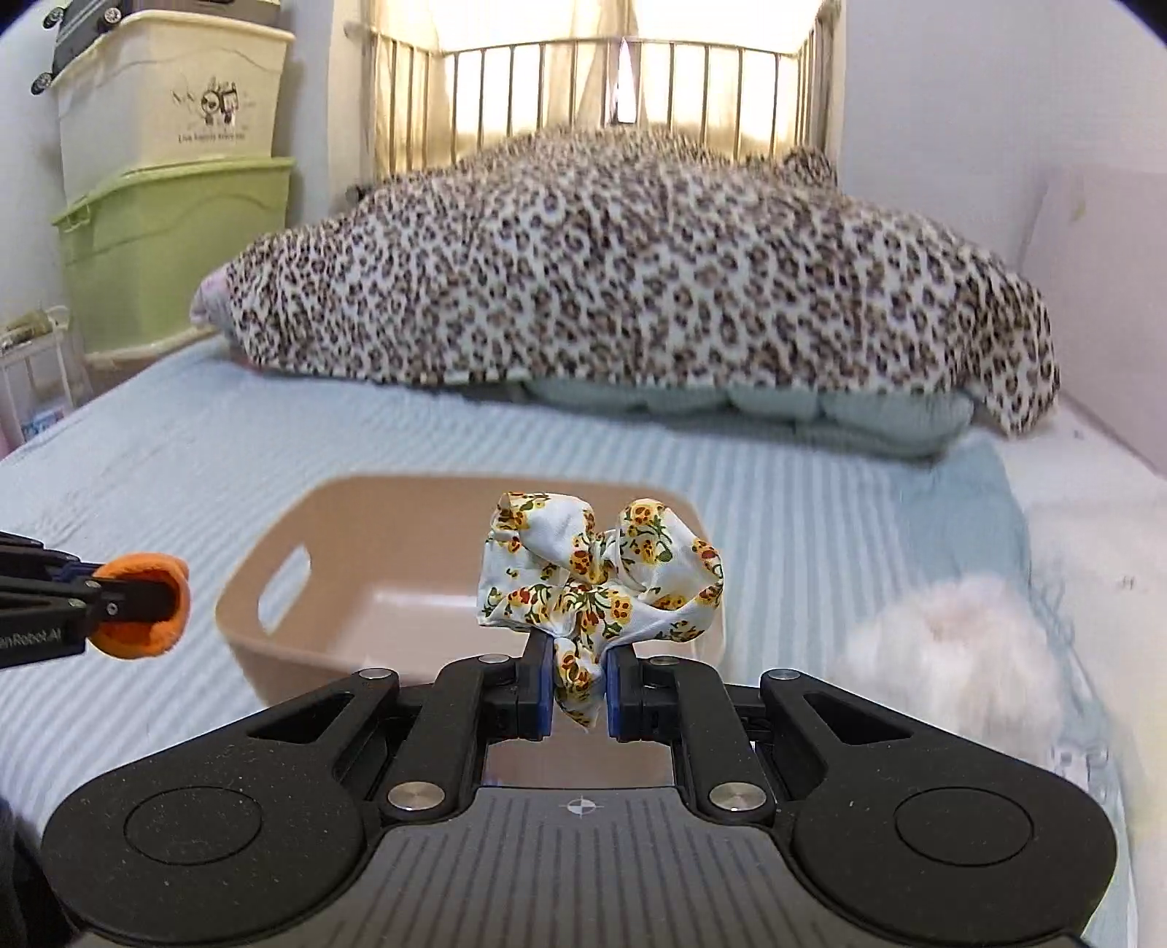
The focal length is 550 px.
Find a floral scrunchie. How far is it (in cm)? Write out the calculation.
Location: (638, 580)
Endpoints: (536, 629), (664, 505)
Span in the image = sqrt((664 - 536)^2 + (629 - 505)^2) = 178 px
True span: about 4.1 cm
Distance from the camera = focal length * true span / span in the image = 550 * 4.1 / 178 = 12.7 cm
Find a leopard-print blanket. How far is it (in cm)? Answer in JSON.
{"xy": [613, 254], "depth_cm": 66.5}
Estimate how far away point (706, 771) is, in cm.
6.3
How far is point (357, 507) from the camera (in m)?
0.419
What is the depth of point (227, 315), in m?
0.891
